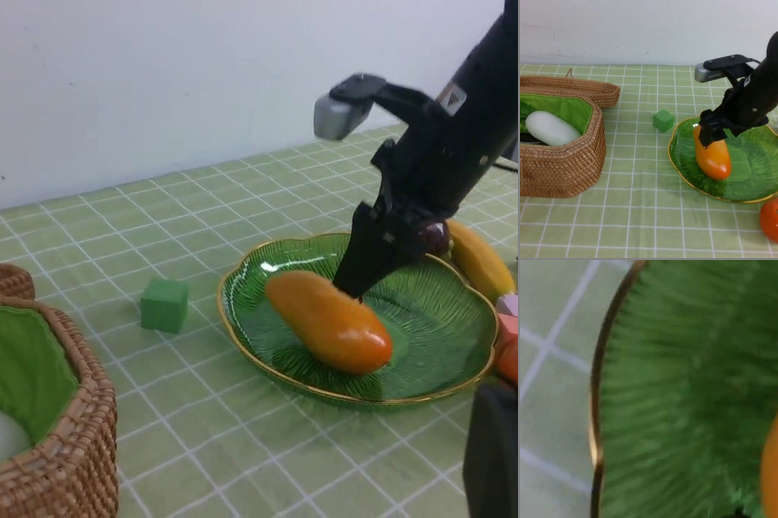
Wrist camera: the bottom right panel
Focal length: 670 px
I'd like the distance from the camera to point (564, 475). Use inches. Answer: 9.4in
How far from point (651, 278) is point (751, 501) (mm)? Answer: 84mm
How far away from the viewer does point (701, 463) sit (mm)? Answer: 225mm
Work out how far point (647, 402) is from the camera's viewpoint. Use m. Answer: 0.211m
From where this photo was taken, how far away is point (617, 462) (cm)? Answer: 20.5cm
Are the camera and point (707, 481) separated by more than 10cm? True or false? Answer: true
